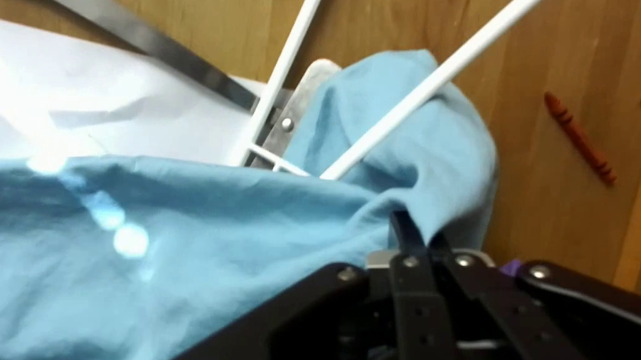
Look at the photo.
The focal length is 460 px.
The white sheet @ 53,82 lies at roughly 0.225 meters from the camera.
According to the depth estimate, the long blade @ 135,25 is 0.226 meters from the camera.
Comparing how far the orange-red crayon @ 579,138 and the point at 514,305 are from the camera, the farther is the orange-red crayon @ 579,138.
